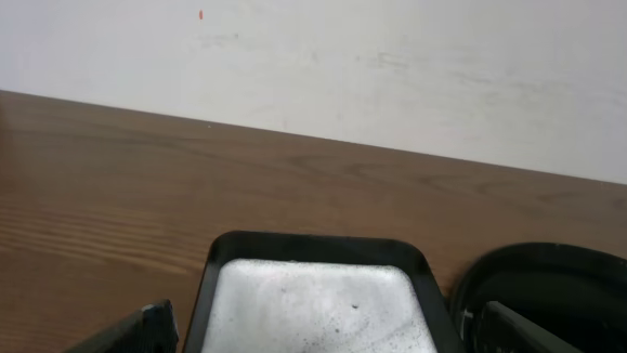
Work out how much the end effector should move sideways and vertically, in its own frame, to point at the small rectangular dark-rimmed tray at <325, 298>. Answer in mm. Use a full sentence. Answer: To line the gripper up with the small rectangular dark-rimmed tray at <325, 298> in its own frame, it should move 2 millimetres left and 135 millimetres down.
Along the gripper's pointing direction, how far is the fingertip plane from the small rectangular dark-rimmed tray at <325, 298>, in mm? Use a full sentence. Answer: Along the tool axis, the small rectangular dark-rimmed tray at <325, 298> sits beyond the tool tip by 156 millimetres.
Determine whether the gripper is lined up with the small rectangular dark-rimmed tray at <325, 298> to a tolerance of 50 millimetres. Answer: no
